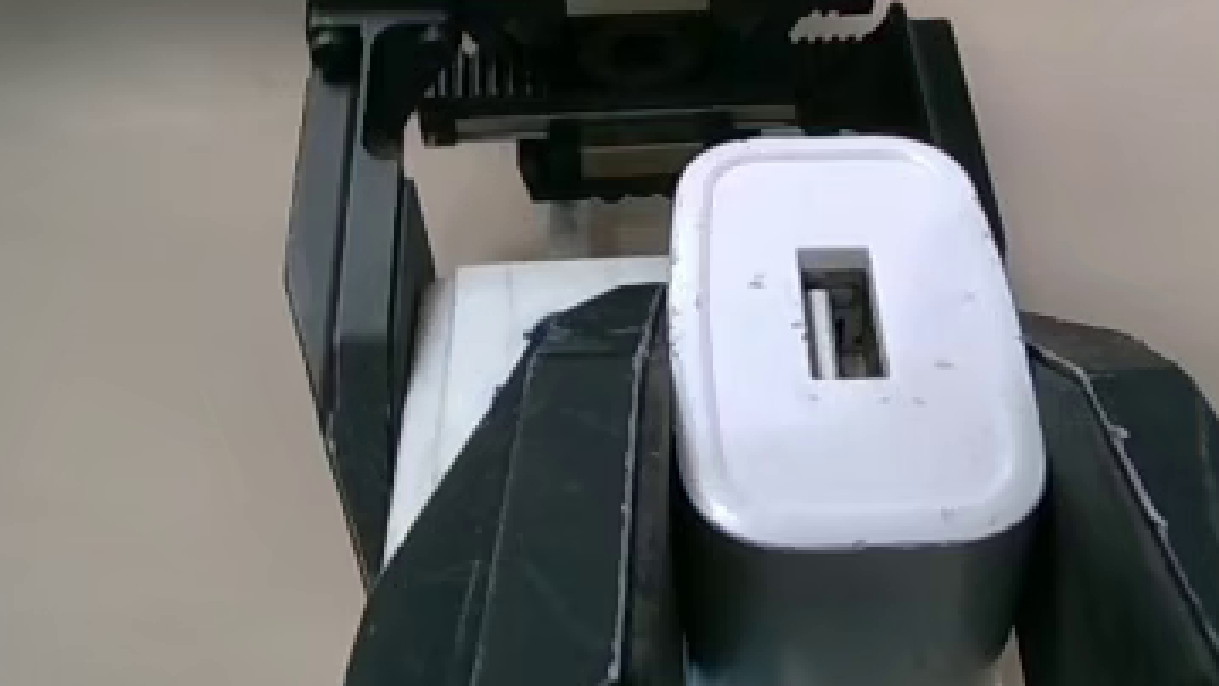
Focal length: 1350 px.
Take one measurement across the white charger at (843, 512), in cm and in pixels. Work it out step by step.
Physical size ≈ 1.9 cm
Endpoints: (690, 518), (1032, 506)
Size in pixels = √((1032 - 690)² + (518 - 506)²) = 342 px
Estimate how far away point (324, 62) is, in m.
0.161
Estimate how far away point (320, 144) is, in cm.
15.4
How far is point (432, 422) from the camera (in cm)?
12.6
